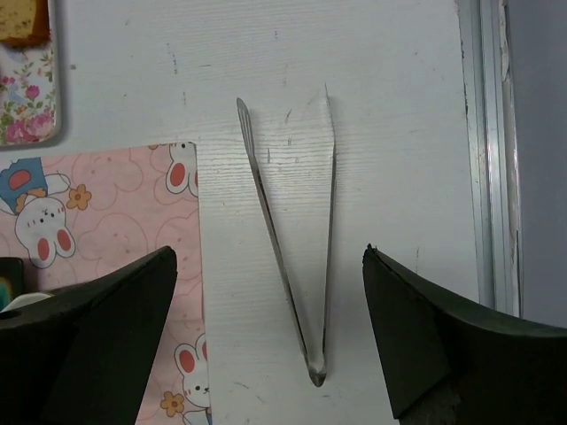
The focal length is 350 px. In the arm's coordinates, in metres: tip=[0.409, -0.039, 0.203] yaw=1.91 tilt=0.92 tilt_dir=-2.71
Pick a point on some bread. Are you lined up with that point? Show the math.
Bread: pixel (22, 20)
Where the gripper would land if lowered straight down: (299, 241)
Offset right in the picture ≈ -0.272 m
Offset up in the picture ≈ 0.213 m
Picture right, in the arm's axes = (cos(yaw), sin(yaw)) = (cos(1.91), sin(1.91)) = (-0.333, 0.943)
Picture up, in the arm's axes = (-sin(yaw), cos(yaw)) = (-0.943, -0.333)
Move = offset right * picture right + offset up * picture up = -0.272 * (-0.333, 0.943) + 0.213 * (-0.943, -0.333) = (-0.110, -0.327) m
New position = tip + move = (0.409, -0.039) + (-0.110, -0.327) = (0.299, -0.366) m
Distance to move = sqrt((-0.110)^2 + (-0.327)^2) = 0.345 m
Lined up (within 0.02 m)? 0.345 >= 0.02, so no
